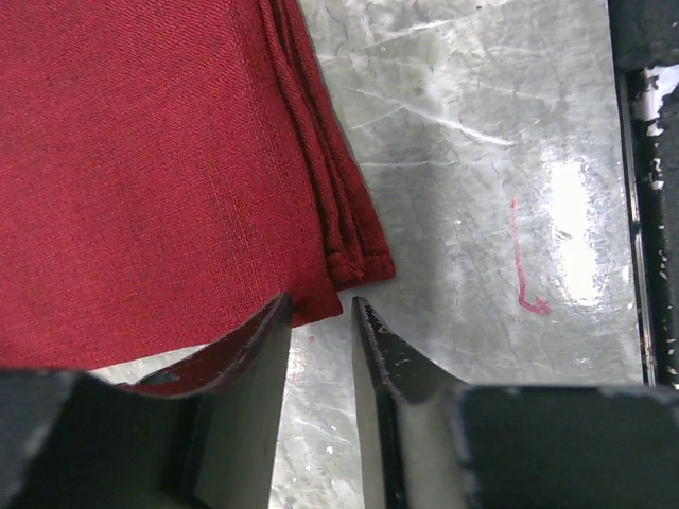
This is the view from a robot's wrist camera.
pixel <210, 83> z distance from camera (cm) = 14.9
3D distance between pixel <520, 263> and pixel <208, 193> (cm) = 11.6
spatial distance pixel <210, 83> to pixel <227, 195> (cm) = 4.0
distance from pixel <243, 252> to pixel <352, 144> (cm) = 5.8
